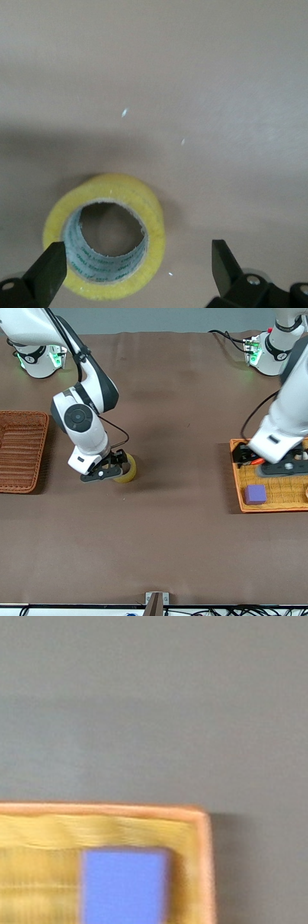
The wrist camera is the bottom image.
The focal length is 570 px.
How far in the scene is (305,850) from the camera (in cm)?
48.2

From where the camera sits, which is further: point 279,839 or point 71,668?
point 71,668

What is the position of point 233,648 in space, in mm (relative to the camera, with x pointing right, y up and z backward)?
(71, 106, -510)

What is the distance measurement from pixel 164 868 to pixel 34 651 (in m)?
0.231

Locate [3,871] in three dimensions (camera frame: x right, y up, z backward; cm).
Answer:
(-13.2, -9.1, -52.1)

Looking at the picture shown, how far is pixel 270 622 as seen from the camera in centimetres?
50.7

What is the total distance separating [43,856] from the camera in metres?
0.516

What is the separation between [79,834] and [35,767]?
8.1 cm

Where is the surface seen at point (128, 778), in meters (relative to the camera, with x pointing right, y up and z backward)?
(-0.021, -0.008, -0.515)

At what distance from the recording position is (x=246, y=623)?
51.0cm

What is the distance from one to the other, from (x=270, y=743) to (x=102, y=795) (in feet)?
0.513

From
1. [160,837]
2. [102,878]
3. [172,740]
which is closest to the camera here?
[102,878]

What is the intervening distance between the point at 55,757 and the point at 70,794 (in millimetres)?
34

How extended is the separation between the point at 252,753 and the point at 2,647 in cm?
23.9

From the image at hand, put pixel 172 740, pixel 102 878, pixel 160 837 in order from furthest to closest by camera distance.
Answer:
pixel 172 740, pixel 160 837, pixel 102 878

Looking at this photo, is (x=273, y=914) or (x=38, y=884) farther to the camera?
(x=38, y=884)

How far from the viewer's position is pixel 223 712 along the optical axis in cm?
50.6

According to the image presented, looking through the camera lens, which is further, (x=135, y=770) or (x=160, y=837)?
(x=135, y=770)

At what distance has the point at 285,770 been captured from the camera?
49.2cm

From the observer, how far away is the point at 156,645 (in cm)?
52.2

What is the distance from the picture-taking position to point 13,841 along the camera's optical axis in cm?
51.2

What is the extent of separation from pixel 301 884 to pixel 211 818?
0.325 ft

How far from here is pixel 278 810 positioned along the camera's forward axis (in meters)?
0.490
